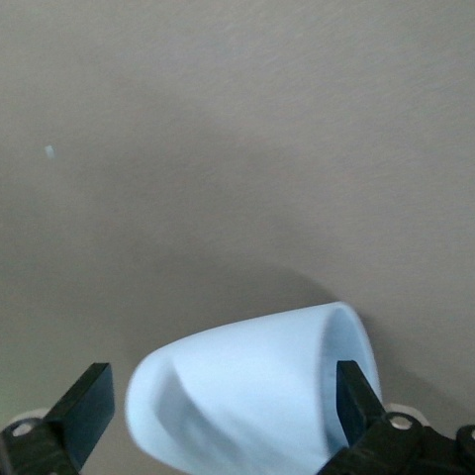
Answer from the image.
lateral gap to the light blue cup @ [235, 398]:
0.4 cm to the right.
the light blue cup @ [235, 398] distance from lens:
14.5 cm.
